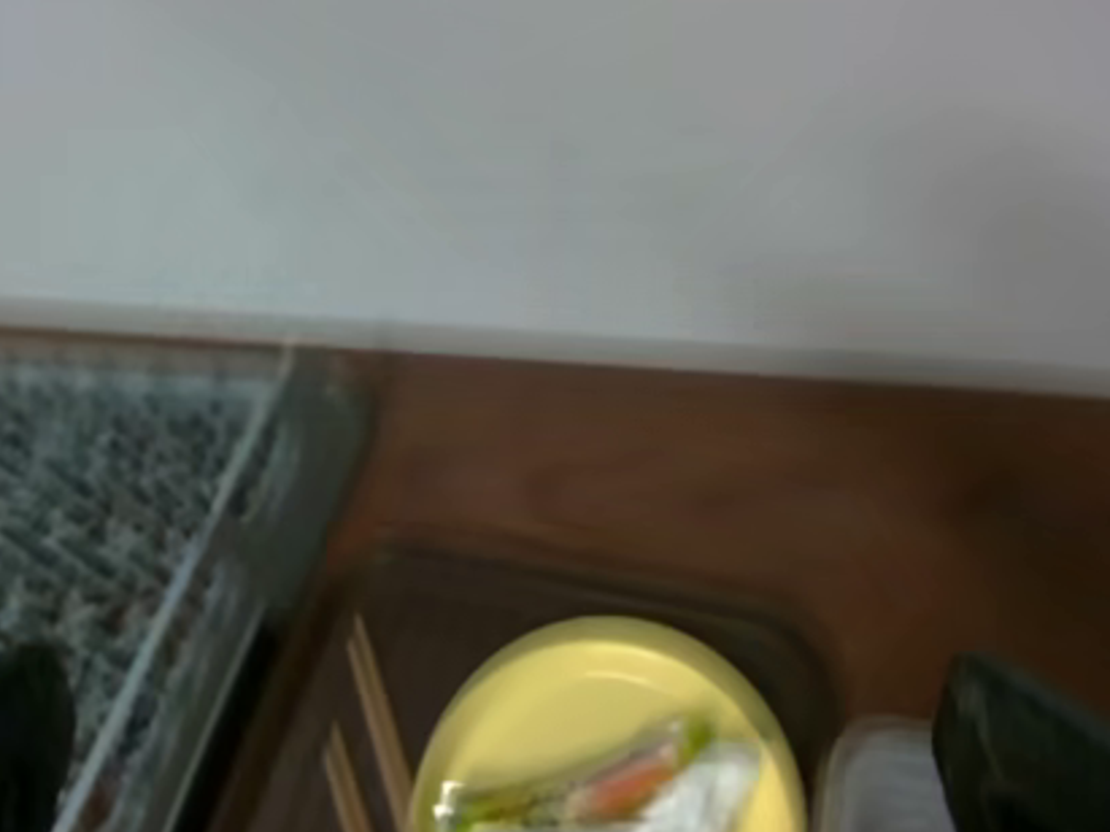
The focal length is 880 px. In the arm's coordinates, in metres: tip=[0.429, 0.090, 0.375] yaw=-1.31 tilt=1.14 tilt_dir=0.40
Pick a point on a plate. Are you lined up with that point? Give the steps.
Plate: at (611, 744)
Spot straight below the gripper: below the picture
Offset right in the picture ≈ -0.051 m
Offset up in the picture ≈ 0.117 m
Picture right, in the arm's axes = (cos(yaw), sin(yaw)) = (cos(-1.31), sin(-1.31)) = (0.258, -0.966)
Picture up, in the arm's axes = (-sin(yaw), cos(yaw)) = (0.966, 0.258)
Move = offset right × picture right + offset up × picture up = -0.051 × (0.258, -0.966) + 0.117 × (0.966, 0.258) = (0.100, 0.079) m
New position = tip + move = (0.429, 0.090) + (0.100, 0.079) = (0.529, 0.169) m
Length of the move = √(0.100² + 0.079²) = 0.127 m
Lined up (within 0.02 m)? 0.127 ≥ 0.02, so no
